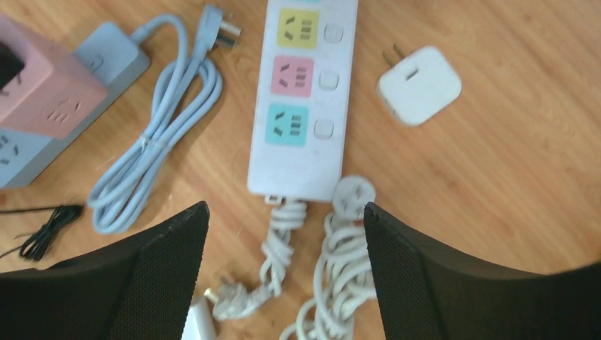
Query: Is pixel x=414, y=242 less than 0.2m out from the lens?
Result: yes
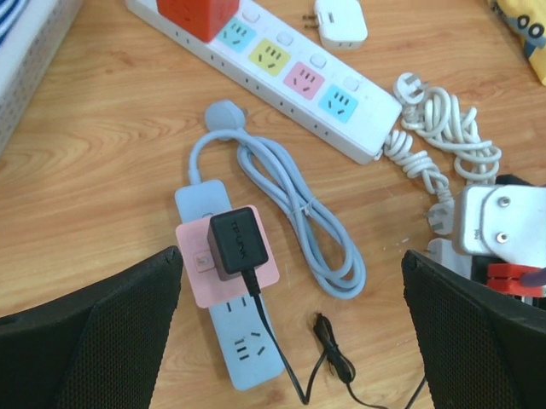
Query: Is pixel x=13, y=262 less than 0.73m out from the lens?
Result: yes
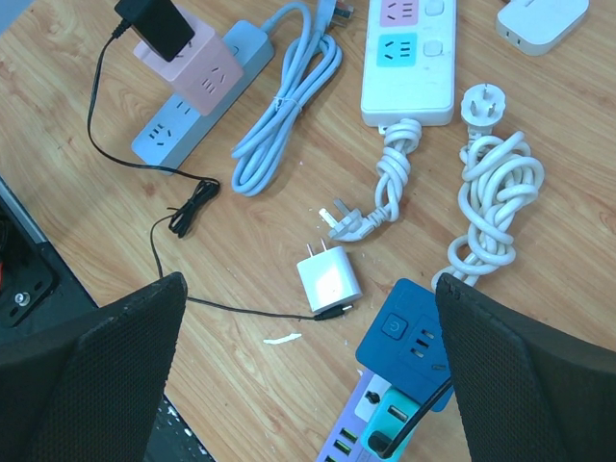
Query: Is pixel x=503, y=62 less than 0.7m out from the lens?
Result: yes
